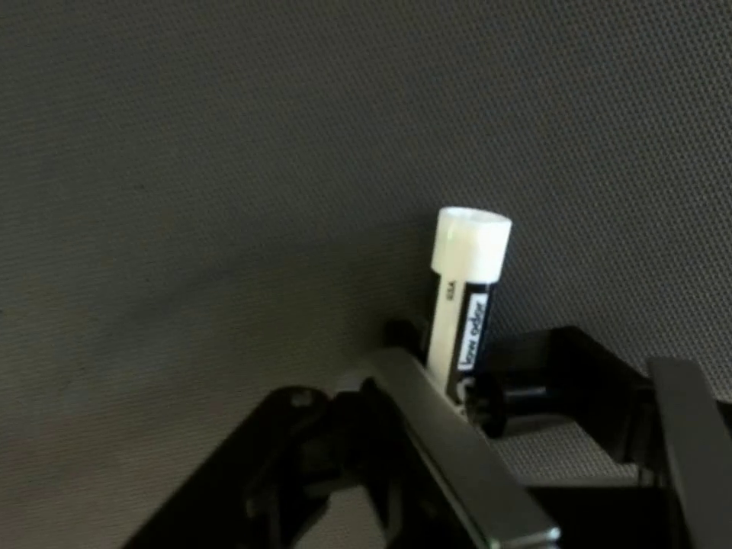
For this image, determine the depth of the surface at column 463, row 265.
Options: 26.8 centimeters | 7.1 centimeters | 3.7 centimeters | 13.8 centimeters
Answer: 13.8 centimeters
What's the camera's distance to the surface at column 155, row 421?
Options: 27.6 centimeters | 17.5 centimeters
Answer: 17.5 centimeters
Find the real distance, not the image one, between the surface at column 463, row 265 and the surface at column 591, row 297.
Options: 13.2 centimeters | 4.4 centimeters | 2.6 centimeters | 7.7 centimeters
Answer: 4.4 centimeters
